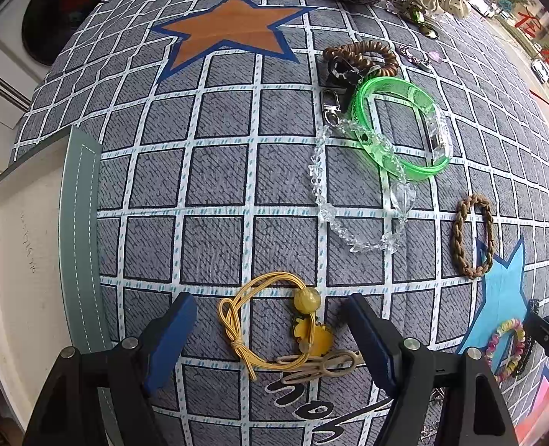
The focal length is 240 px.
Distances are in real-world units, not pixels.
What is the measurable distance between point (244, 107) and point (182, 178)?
0.197ft

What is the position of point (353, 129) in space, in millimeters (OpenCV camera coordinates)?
(46, -55, 126)

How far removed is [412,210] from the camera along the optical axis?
129 mm

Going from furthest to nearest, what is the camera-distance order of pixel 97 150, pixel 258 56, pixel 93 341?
pixel 258 56 > pixel 97 150 > pixel 93 341

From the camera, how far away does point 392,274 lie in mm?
122

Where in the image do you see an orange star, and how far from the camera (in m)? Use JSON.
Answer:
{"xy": [228, 32], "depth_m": 0.153}

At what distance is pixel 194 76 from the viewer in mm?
145

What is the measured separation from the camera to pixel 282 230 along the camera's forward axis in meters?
0.126

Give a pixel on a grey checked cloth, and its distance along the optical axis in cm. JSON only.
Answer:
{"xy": [228, 185], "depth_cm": 13.0}

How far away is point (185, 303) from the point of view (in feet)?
0.327

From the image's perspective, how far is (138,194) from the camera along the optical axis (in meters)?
0.129

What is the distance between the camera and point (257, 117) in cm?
13.8

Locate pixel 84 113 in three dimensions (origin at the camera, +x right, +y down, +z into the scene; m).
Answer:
(-0.169, -0.101, 0.143)

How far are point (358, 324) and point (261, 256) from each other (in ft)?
0.198

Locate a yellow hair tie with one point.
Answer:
[267, 323]

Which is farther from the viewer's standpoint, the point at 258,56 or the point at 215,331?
the point at 258,56

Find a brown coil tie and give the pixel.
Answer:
(361,61)

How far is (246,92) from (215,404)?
0.200m

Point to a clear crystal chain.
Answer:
[343, 200]

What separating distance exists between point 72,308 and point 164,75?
17.5 cm

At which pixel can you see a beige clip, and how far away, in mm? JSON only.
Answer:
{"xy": [320, 365], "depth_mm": 109}

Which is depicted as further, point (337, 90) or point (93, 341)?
point (337, 90)

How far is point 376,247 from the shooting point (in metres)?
0.122
